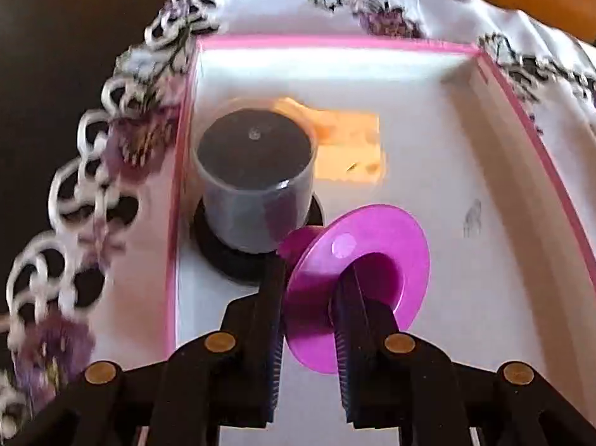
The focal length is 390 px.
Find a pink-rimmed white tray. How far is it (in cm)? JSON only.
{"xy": [562, 217], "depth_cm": 17.1}
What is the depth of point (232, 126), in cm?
13.0
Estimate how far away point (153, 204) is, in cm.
18.5
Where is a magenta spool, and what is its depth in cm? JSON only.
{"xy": [405, 241], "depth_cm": 11.4}
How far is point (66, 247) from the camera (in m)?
0.165
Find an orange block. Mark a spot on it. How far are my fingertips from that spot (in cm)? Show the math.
Where the fingertips would meet: at (305, 266), depth: about 13.1 cm
Orange block: at (349, 147), depth: about 17.9 cm
Forward = object depth - fingertip depth = 17.9 - 13.1 = 4.8 cm
Right of the fingertips: about 2.0 cm
Down from the fingertips: about -4.3 cm
Distance = sqrt(forward^2 + right^2 + down^2) = sqrt(4.8^2 + 2.0^2 + (-4.3)^2) = 6.7 cm
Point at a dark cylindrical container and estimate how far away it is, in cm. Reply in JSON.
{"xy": [254, 184], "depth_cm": 11.6}
